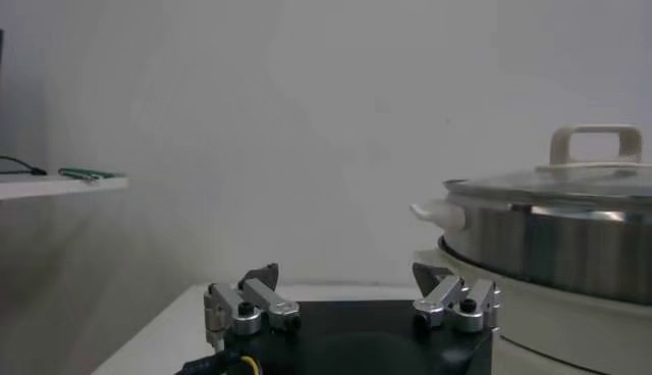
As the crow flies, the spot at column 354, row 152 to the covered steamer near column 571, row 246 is 44.8 cm.
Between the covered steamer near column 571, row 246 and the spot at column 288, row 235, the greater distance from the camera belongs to the spot at column 288, row 235.
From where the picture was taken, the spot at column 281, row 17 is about 63.7 cm away.
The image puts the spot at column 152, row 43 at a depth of 64.6 cm.
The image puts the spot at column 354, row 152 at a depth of 65.5 cm.
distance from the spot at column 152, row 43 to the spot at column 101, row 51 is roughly 10.3 cm
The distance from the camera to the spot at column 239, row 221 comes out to 66.8 cm.
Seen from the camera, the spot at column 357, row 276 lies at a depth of 66.9 cm.
